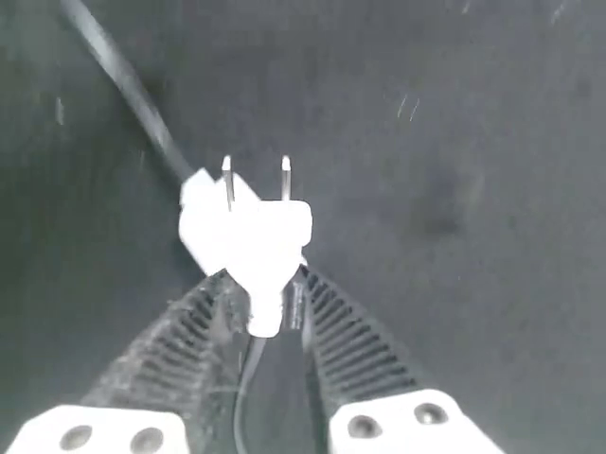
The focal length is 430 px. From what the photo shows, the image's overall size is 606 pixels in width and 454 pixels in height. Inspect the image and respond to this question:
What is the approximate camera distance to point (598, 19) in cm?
24.3

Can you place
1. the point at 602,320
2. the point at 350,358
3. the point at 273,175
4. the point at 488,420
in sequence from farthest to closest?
1. the point at 602,320
2. the point at 488,420
3. the point at 273,175
4. the point at 350,358

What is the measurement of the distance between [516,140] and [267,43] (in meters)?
0.14

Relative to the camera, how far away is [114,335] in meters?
0.17

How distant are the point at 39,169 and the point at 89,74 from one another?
0.134ft

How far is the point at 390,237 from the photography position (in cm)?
20.3

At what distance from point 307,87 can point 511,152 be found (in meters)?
0.12

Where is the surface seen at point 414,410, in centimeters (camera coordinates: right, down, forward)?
(2.1, 3.3, 7.6)

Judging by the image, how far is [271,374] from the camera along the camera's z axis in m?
0.19

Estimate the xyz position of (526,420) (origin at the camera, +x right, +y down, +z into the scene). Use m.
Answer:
(0.121, 0.105, 0.227)

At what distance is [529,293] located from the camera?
0.23 meters

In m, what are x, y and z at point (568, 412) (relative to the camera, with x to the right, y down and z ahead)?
(0.149, 0.106, 0.236)

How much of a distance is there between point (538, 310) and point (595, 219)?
0.06 metres

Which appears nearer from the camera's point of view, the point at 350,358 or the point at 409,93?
the point at 350,358

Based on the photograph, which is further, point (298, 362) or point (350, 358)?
point (298, 362)

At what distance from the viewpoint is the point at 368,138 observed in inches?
7.84

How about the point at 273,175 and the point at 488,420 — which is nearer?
the point at 273,175

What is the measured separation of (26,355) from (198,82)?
12.3 centimetres

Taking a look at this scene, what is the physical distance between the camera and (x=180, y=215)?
6.85 inches

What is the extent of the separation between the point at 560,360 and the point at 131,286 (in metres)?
0.22

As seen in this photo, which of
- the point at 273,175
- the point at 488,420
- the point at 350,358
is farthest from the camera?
the point at 488,420

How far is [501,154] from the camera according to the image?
223mm

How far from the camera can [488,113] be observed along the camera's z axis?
0.22 m
